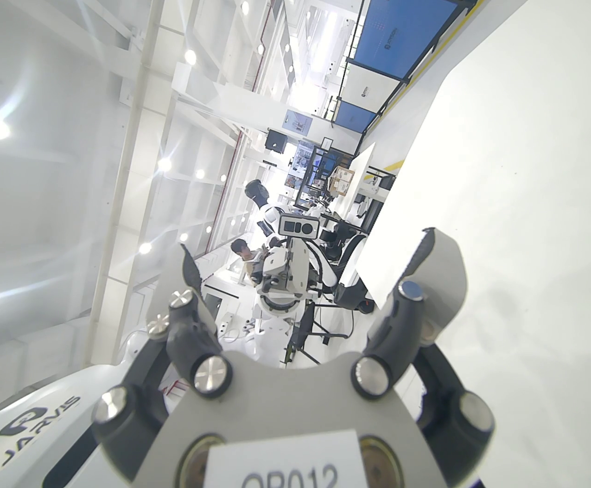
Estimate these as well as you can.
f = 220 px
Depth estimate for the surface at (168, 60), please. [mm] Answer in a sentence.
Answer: The estimated depth of the surface at (168, 60) from the camera is 2965 millimeters.
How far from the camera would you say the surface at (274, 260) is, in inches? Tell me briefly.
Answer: The surface at (274, 260) is at a depth of 9 inches.
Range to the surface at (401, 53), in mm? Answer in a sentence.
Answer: Along the camera's viewing axis, the surface at (401, 53) is 2702 millimeters out.
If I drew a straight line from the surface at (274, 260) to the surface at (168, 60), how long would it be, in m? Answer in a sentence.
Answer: The vector from the surface at (274, 260) to the surface at (168, 60) has a length of 4.31 meters.
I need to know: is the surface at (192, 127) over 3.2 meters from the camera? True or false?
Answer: true
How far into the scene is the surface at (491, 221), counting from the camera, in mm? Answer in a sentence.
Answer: The surface at (491, 221) has a depth from the camera of 247 millimeters.
